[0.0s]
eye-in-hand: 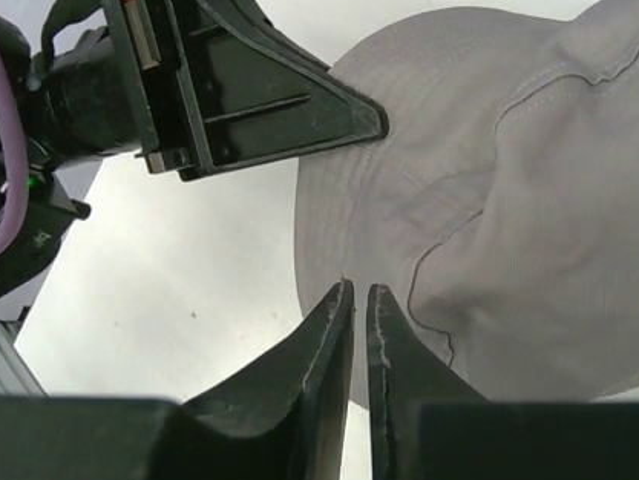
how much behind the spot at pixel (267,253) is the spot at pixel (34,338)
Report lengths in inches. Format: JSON {"answer_in": 8.2}
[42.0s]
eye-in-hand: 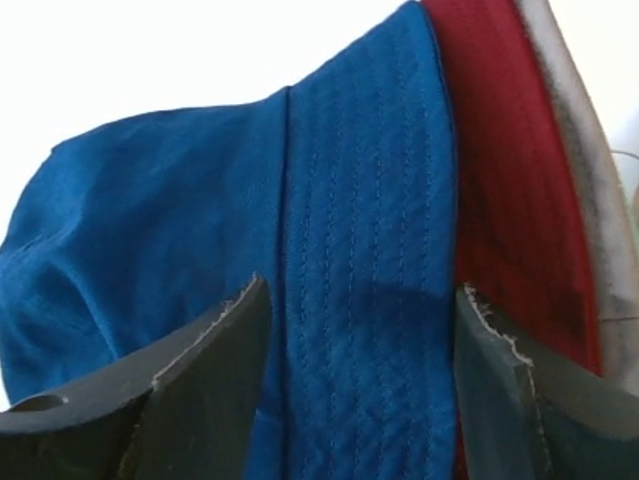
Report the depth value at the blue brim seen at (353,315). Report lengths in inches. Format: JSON {"answer_in": 6.3}
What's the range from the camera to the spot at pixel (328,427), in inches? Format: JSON {"answer_in": 6.4}
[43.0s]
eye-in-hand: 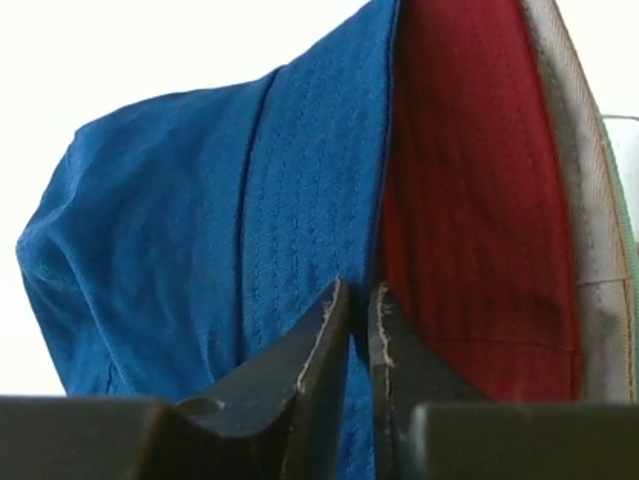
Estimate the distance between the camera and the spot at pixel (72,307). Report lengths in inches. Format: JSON {"answer_in": 8.9}
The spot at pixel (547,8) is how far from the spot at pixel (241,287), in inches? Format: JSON {"answer_in": 4.2}
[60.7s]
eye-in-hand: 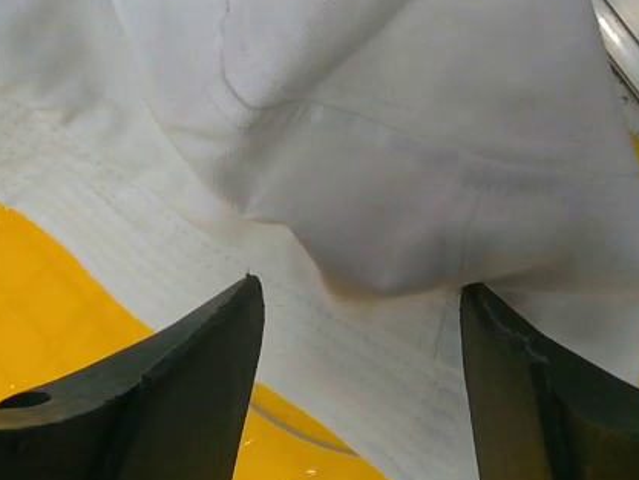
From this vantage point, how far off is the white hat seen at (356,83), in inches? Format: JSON {"answer_in": 5.7}
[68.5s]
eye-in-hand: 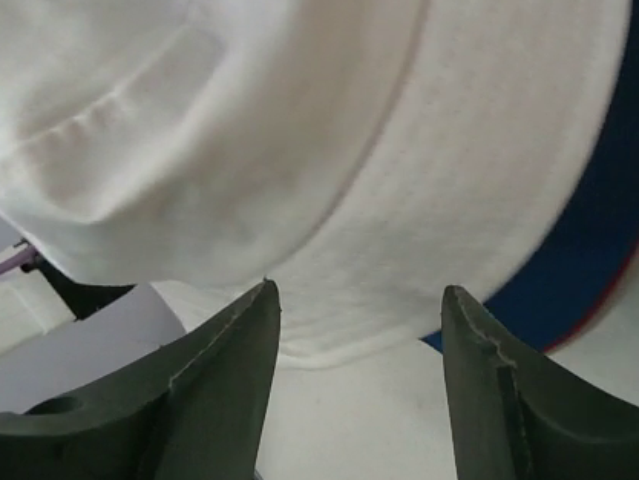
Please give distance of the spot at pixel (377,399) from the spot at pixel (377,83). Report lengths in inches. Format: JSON {"answer_in": 15.0}
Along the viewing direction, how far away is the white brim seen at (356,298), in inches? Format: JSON {"answer_in": 7.8}
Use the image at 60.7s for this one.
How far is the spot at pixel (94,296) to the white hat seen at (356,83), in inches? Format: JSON {"answer_in": 5.8}
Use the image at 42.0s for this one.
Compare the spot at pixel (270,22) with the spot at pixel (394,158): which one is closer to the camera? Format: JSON {"answer": "spot at pixel (394,158)"}
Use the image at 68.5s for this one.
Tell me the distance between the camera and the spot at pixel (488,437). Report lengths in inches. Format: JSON {"answer_in": 3.5}
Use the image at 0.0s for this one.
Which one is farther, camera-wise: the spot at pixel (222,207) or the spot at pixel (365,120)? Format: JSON {"answer": "spot at pixel (222,207)"}
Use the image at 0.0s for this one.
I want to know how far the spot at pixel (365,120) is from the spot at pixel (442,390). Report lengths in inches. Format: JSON {"answer_in": 7.1}
